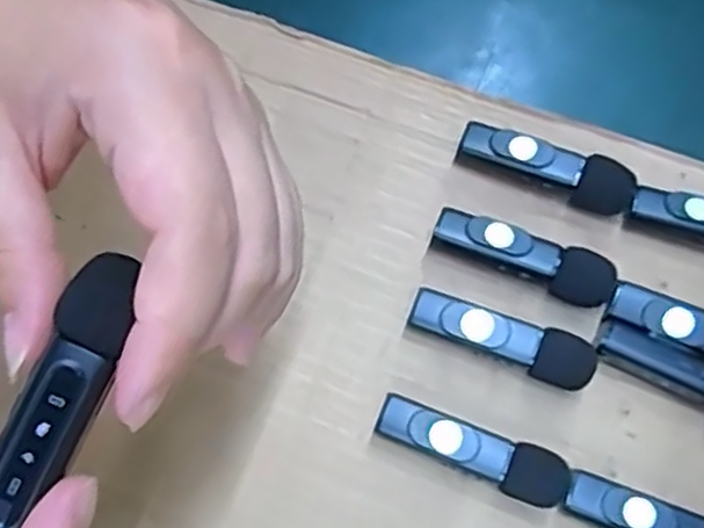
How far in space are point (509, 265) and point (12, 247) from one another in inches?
6.95

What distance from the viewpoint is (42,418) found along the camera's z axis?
0.16 m

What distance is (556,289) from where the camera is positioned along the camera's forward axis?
0.972 ft

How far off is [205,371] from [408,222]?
9.4cm

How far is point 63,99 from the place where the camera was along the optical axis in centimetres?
16.2

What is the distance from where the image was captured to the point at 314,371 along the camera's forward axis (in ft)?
0.94

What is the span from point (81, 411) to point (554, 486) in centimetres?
16.7

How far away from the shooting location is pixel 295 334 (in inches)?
11.48

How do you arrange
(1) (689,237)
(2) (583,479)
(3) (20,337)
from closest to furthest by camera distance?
(3) (20,337) → (2) (583,479) → (1) (689,237)

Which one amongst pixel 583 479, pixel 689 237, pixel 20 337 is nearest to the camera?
pixel 20 337

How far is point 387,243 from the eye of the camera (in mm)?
305

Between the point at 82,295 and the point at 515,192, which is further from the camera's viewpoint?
the point at 515,192

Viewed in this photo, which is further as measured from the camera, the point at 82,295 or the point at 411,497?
the point at 411,497

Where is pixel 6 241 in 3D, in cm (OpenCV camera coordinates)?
(-7.5, -0.5, 17.0)

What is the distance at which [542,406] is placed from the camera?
289 mm

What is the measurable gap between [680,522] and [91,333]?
201 millimetres

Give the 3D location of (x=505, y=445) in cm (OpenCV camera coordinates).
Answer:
(5.0, 6.0, 26.8)

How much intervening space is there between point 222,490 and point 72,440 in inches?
4.74

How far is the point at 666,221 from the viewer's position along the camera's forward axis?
29.7 cm

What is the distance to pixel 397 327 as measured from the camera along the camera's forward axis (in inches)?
11.63

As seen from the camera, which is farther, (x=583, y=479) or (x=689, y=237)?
(x=689, y=237)

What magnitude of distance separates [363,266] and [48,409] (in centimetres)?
15.7

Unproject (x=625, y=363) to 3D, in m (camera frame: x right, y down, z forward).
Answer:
(0.095, 0.035, 0.285)
